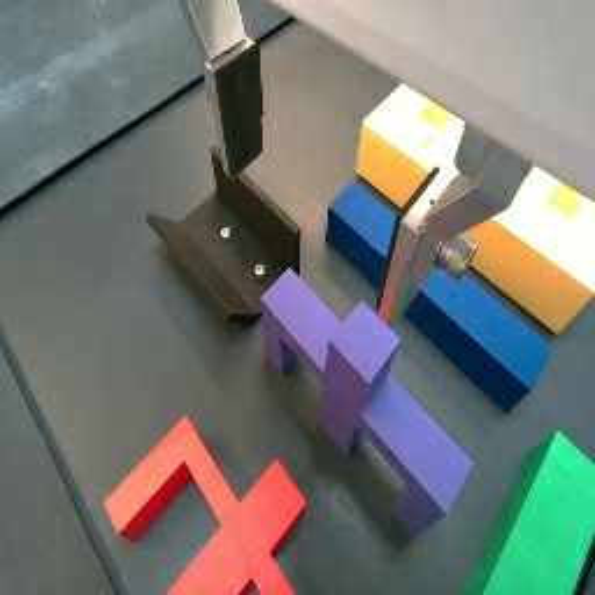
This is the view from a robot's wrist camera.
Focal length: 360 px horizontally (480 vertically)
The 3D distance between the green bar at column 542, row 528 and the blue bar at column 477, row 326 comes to 11cm.
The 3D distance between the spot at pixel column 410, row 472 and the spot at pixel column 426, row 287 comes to 13cm.
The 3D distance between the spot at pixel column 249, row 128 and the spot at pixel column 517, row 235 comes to 26cm.
